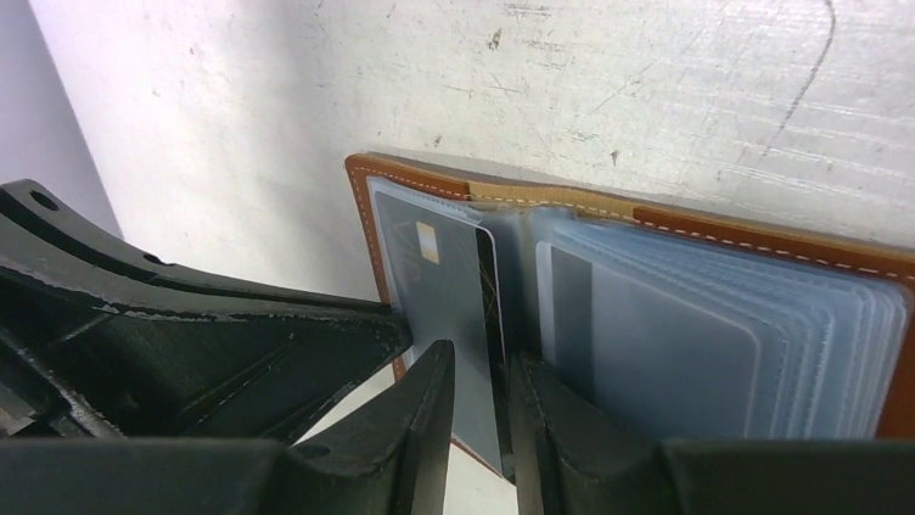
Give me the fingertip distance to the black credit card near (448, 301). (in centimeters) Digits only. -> 1.8
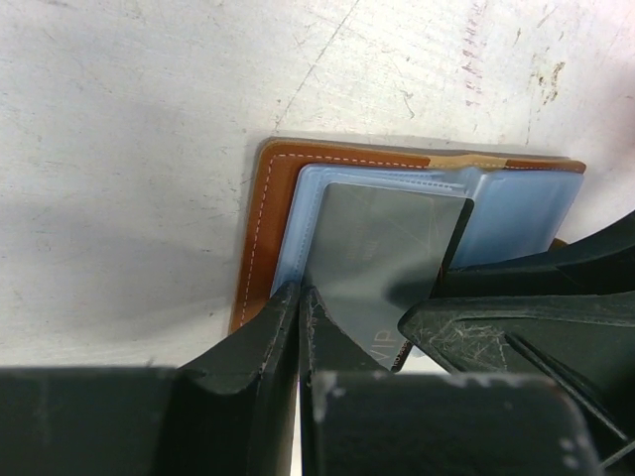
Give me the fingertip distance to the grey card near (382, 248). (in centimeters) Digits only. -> 3.3
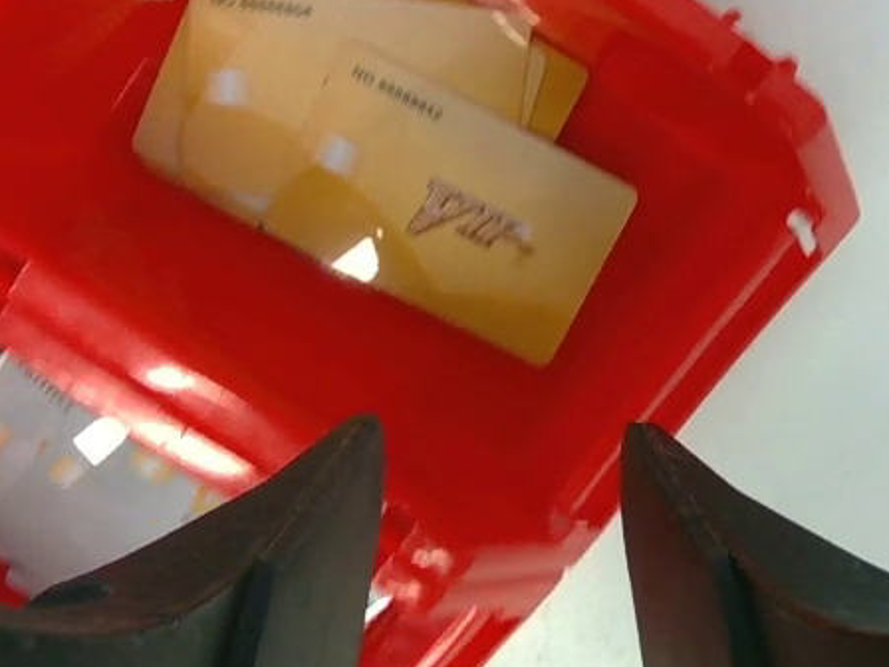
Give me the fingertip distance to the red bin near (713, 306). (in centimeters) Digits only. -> 8.1
